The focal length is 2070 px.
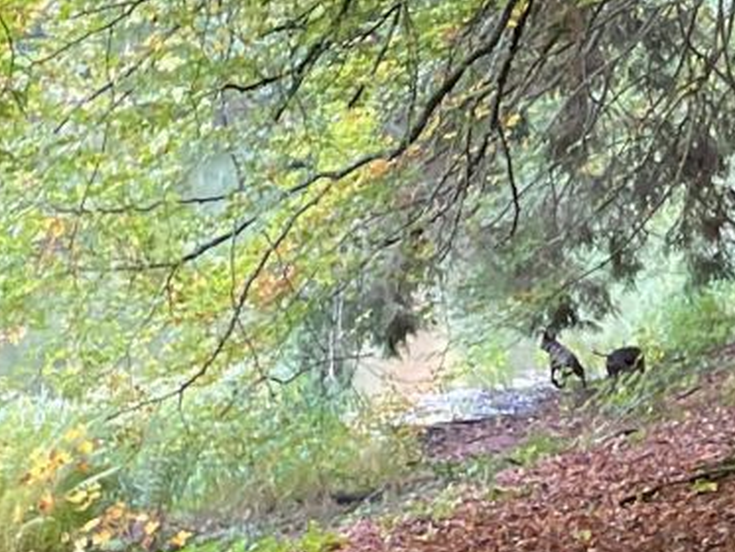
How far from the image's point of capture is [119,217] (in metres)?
13.2

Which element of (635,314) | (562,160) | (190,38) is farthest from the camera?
(635,314)

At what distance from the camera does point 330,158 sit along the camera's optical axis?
13752 millimetres

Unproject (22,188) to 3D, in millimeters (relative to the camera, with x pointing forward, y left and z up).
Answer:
(12969, 2024, 529)

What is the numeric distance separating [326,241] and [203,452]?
61.5 inches

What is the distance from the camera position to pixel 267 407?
14.3 meters

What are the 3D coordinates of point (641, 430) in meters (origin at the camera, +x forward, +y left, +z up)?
(12.22, -1.63, -0.92)

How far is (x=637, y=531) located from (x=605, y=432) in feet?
16.3

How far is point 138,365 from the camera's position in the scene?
13.5 meters

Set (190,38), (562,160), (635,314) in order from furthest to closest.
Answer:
(635,314) → (562,160) → (190,38)

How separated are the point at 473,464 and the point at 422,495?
3.08 ft

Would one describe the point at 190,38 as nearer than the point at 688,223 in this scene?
Yes

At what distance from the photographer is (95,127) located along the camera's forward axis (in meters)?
12.8

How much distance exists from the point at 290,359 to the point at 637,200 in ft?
9.41

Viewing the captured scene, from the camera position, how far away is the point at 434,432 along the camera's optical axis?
16.1 metres

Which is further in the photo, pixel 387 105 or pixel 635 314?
pixel 635 314

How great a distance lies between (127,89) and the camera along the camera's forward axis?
12431 mm

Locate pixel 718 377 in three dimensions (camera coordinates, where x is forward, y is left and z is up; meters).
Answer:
(13.08, -2.24, -0.65)

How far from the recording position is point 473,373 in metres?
18.6

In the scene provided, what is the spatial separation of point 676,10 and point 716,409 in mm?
3143

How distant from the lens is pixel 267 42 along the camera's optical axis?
13.0m

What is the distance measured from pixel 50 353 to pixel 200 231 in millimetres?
1193
